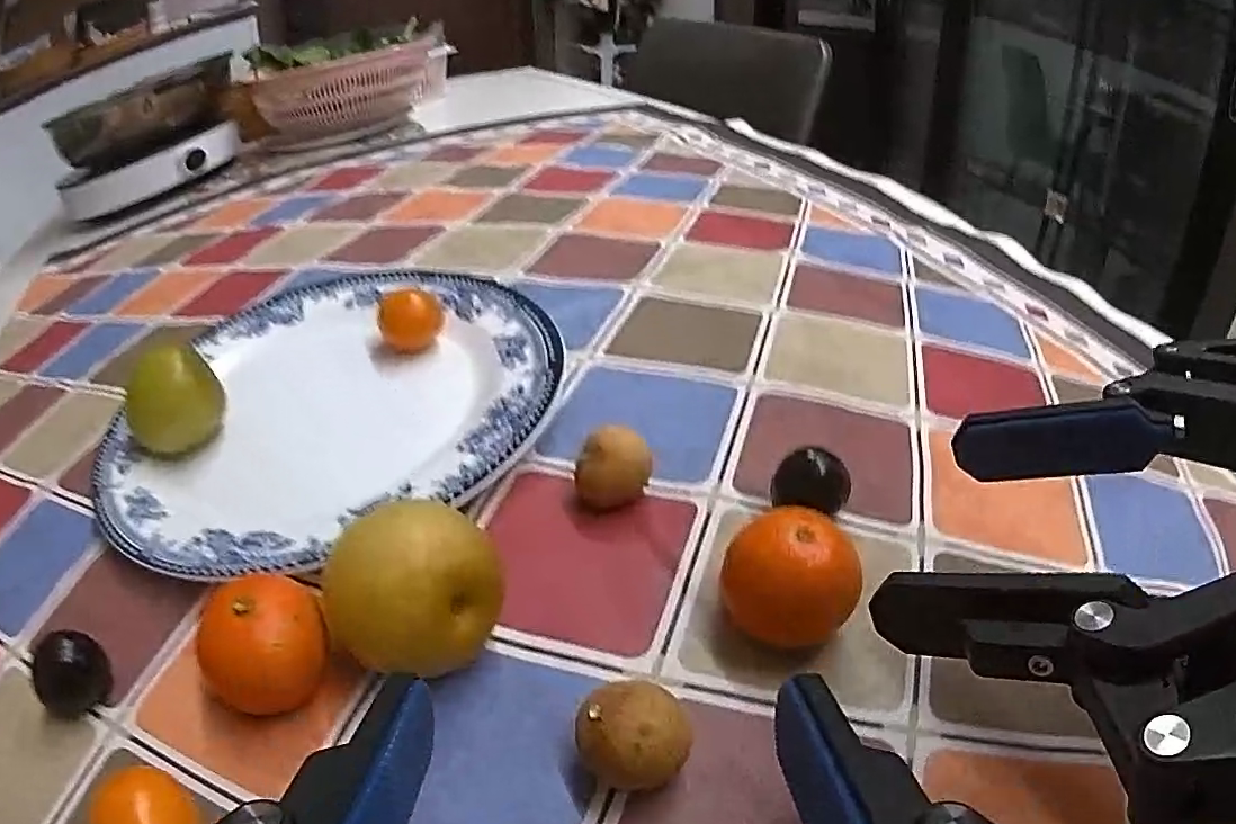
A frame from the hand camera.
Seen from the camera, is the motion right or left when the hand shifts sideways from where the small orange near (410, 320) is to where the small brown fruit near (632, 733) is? right
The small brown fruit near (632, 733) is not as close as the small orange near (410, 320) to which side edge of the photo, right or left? left
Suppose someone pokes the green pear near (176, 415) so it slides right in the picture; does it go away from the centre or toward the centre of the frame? toward the centre
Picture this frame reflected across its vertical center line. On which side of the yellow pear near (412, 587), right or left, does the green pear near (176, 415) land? right
